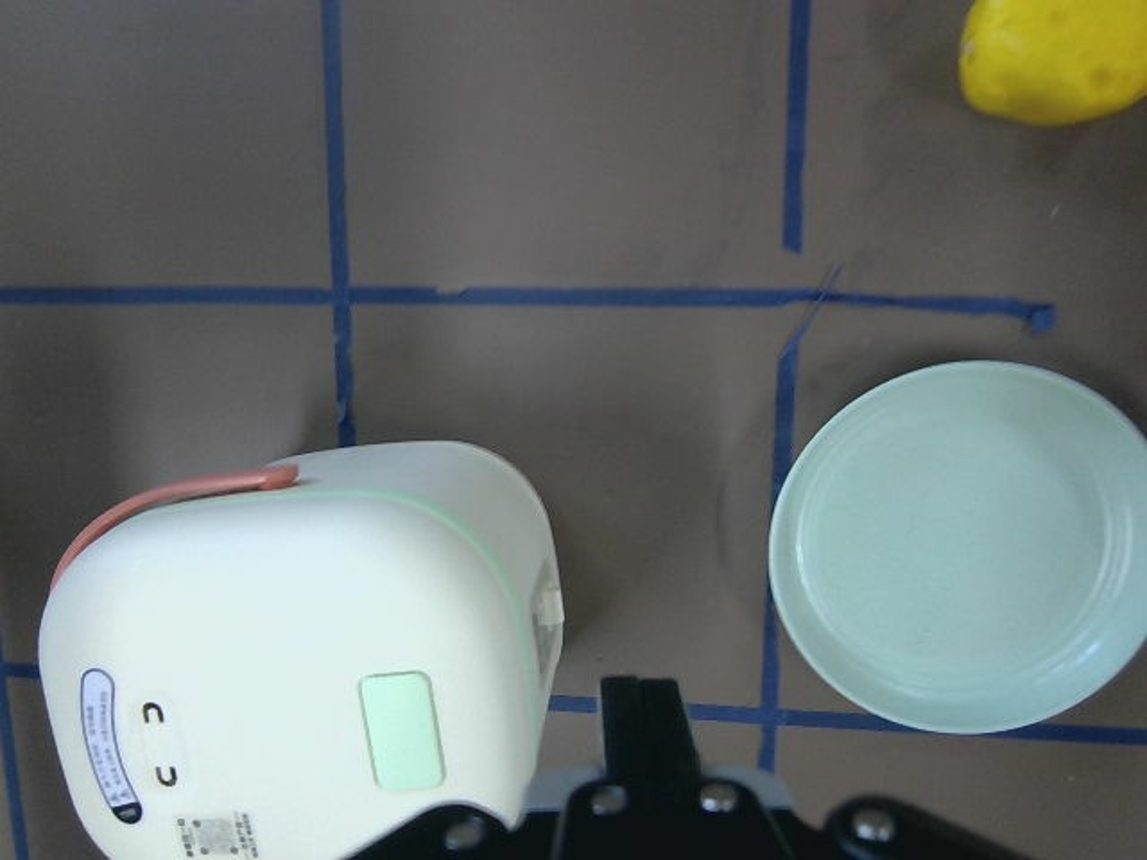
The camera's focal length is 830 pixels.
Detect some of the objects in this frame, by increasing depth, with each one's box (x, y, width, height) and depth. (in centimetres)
- white plastic box: [39, 443, 524, 417], 28.8 cm
- yellow object: [959, 0, 188, 125], 34.2 cm
- pale green plate: [771, 362, 376, 371], 41.7 cm

